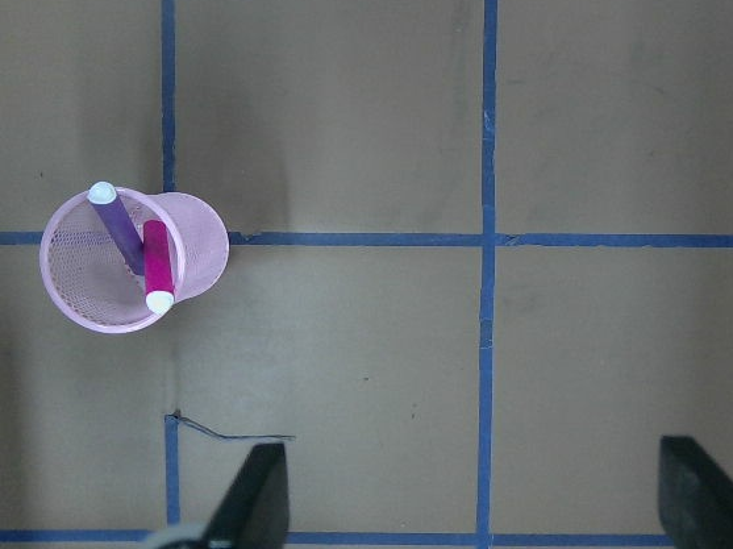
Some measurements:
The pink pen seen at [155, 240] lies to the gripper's left.
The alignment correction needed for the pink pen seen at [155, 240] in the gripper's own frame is 18.2 cm to the left and 2.8 cm up.
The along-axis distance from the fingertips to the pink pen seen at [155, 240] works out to 23.1 cm.
